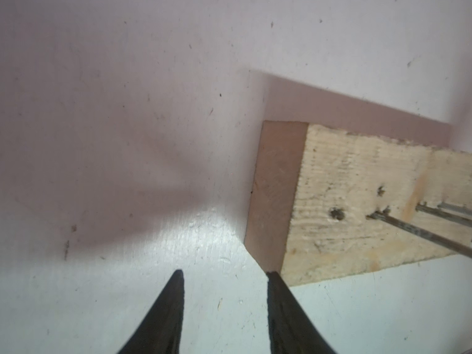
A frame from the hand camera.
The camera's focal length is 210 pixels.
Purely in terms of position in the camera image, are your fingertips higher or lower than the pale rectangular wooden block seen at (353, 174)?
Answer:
lower
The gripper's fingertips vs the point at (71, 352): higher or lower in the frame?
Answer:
higher
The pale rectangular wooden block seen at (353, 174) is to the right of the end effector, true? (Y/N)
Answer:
Y
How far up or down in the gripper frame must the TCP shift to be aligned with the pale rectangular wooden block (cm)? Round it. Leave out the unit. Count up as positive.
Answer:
3
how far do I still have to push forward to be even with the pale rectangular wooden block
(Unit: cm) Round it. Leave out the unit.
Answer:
3
